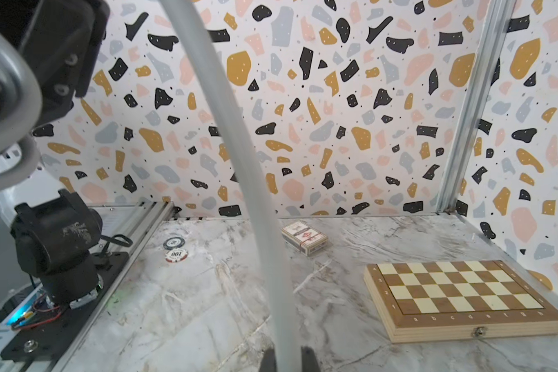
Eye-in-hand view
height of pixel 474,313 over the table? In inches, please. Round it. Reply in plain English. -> Relative to the table, the height of pixel 474,313 is 1 in.
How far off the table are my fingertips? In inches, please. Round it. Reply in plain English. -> To bring its tips level with the table, the hand must descend 9 in.
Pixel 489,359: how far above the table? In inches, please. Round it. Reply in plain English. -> Relative to the table, the height of pixel 489,359 is 0 in.
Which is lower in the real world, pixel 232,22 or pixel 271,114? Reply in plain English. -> The one that's lower is pixel 271,114.
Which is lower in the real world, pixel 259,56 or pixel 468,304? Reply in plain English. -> The one that's lower is pixel 468,304.
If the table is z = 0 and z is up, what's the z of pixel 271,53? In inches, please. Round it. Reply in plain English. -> Pixel 271,53 is 13 in above the table.
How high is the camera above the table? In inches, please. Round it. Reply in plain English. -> The lens's height over the table is 12 in.
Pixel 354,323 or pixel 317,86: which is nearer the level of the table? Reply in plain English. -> Of pixel 354,323 and pixel 317,86, pixel 354,323 is lower.
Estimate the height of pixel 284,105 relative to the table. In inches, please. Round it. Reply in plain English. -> Pixel 284,105 is 9 in above the table.
